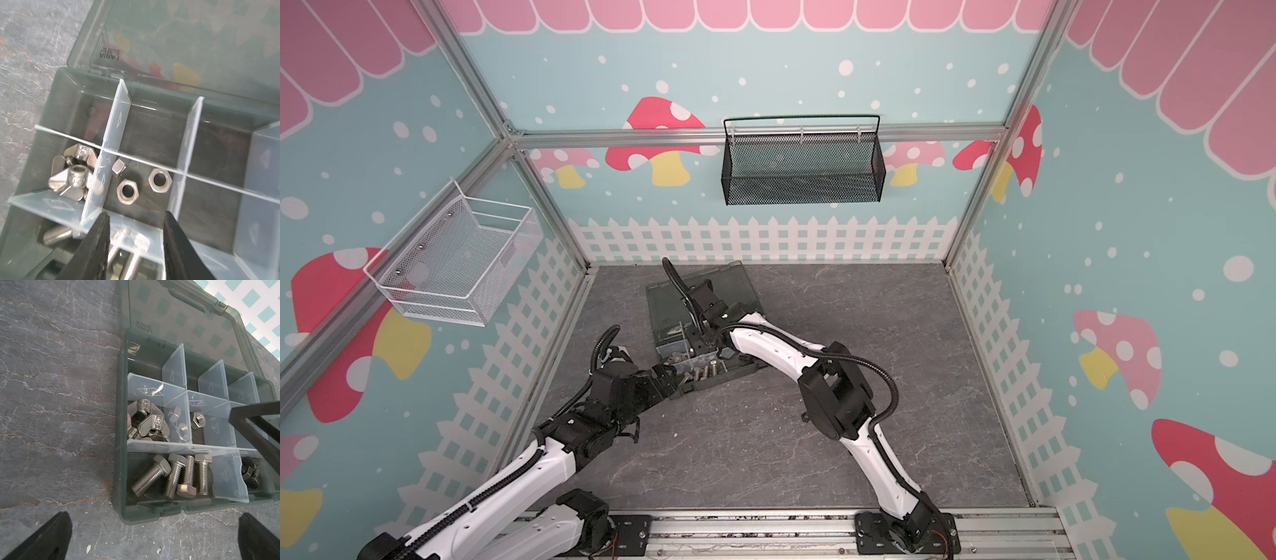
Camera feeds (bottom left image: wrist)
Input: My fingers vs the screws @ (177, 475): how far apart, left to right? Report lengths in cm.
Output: right 3.3 cm
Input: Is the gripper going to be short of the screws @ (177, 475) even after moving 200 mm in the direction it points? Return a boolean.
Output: false
